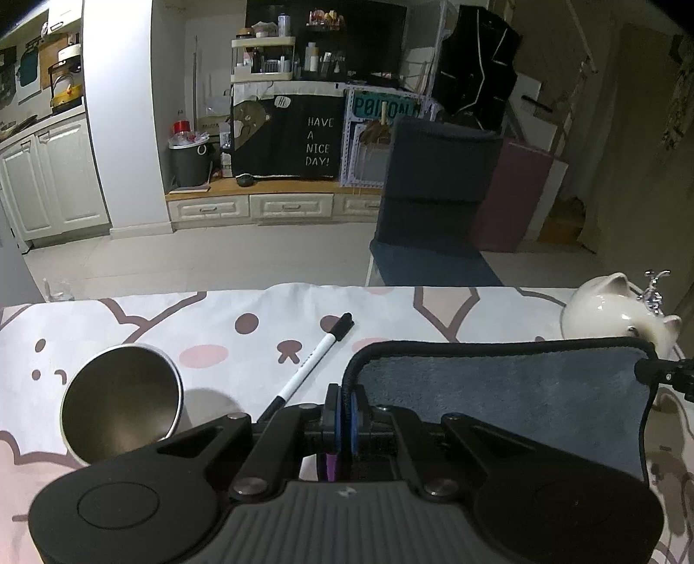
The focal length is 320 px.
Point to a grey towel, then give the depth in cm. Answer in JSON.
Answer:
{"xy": [498, 390], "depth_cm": 18.7}

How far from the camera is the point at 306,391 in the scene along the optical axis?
28.0 cm

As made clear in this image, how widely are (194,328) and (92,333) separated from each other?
133 mm

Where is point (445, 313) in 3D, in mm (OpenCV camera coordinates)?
(116, -4, 369)

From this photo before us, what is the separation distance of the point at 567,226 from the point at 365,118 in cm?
183.3

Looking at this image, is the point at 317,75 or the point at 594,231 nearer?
the point at 317,75

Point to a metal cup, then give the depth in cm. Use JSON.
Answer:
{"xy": [121, 403], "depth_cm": 17.6}

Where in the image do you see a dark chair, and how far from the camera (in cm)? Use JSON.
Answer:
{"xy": [433, 195], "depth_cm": 94.4}

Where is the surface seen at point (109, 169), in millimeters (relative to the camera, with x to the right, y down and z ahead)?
(-1357, -841, 1344)

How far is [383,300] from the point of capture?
371 mm

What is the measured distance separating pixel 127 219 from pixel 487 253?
2.301m

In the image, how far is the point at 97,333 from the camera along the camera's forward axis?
0.942 ft

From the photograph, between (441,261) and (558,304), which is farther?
(441,261)

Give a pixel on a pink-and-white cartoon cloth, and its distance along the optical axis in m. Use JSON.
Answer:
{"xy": [216, 329], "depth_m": 0.314}

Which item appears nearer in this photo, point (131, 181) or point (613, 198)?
point (131, 181)

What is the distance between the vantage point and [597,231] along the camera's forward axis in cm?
215.9

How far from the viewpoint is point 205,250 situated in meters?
1.629

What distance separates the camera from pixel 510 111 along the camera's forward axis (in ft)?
4.702

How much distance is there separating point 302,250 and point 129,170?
1138 mm

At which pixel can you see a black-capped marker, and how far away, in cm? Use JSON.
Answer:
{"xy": [316, 360], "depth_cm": 30.0}

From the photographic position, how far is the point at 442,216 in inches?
39.91

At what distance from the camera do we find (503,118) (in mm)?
1470
